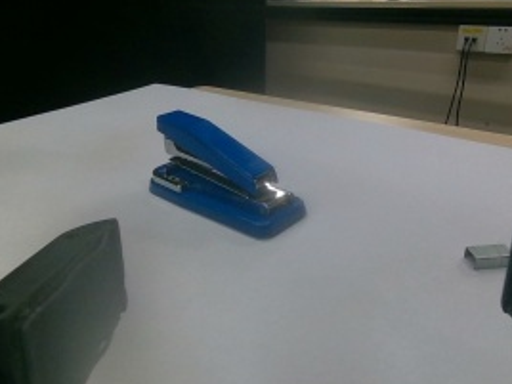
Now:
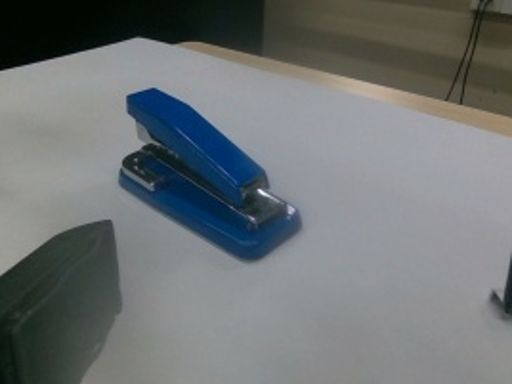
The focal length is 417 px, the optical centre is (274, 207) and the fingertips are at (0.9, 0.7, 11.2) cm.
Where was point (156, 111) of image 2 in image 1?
[182, 126]
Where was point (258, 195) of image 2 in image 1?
[269, 190]
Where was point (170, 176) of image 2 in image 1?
[195, 179]
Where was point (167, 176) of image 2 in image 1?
[191, 179]
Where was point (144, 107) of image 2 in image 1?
[171, 124]
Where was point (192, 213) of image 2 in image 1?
[213, 206]
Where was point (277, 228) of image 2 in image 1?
[288, 212]
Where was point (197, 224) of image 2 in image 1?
[218, 214]
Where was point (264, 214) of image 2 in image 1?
[275, 201]
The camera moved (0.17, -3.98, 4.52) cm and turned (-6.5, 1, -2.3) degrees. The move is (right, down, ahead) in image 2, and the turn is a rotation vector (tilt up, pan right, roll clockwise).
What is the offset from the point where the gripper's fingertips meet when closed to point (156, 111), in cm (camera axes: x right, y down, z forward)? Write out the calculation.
In image 1: (182, 126)
Lens distortion: small
Corrected for the turn = (182, 126) rotated by (6.5, -1, 2.3) degrees = (176, 71)
Parallax in y = 71 - 111 = -40 px
Pixels from centre = 71 - 207 = -136 px
Depth = (focal length * move down - pixels from centre * move ahead) / parallax = (417 * (-3.98) - (-136) * 4.52) / (-40) = (-1659.66 - (-614.72)) / (-40) = -1044.94 / (-40) = 26.1 cm
Right of the camera = (x - centre x) * depth / focal length = (156 - 274) * 26.1 / 417 = -7.4 cm
Down from the camera = (y - centre y) * depth / focal length = (111 - 207) * 26.1 / 417 = -6.0 cm
Offset = (right, down, depth) - fingertips = (-7.4, -6.0, 26.1) - (0.9, 0.7, 11.2) = (-8.3, -6.7, 14.9) cm
Between the fingers? no
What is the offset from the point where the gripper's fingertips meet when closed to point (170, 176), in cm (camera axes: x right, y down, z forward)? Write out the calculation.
In image 1: (195, 179)
Lens distortion: small
Corrected for the turn = (195, 179) rotated by (6.5, -1, 2.3) degrees = (188, 127)
Parallax in y = 127 - 176 = -49 px
Pixels from centre = 127 - 207 = -80 px
Depth = (focal length * move down - pixels from centre * move ahead) / parallax = (417 * (-3.98) - (-80) * 4.52) / (-49) = (-1659.66 - (-361.6)) / (-49) = -1298.06 / (-49) = 26.5 cm
Right of the camera = (x - centre x) * depth / focal length = (170 - 274) * 26.5 / 417 = -6.6 cm
Down from the camera = (y - centre y) * depth / focal length = (176 - 207) * 26.5 / 417 = -2.0 cm
Offset = (right, down, depth) - fingertips = (-6.6, -2.0, 26.5) - (0.9, 0.7, 11.2) = (-7.5, -2.7, 15.3) cm
Between the fingers? no
